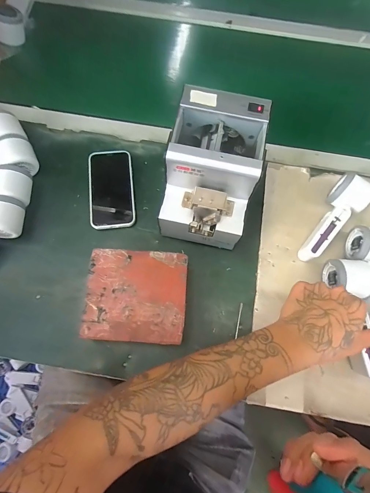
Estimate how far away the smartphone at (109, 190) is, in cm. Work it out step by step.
Edge pixels: (107, 151), (112, 229)
Physical span across the line of sight: about 13.4 cm
Span in pixels = sqrt((112 - 107)^2 + (229 - 151)^2) = 78 px
Focal length: about 270 px
Distance from the camera = focal length * physical span / span in pixels = 270 * 13.4 / 78 = 46.4 cm
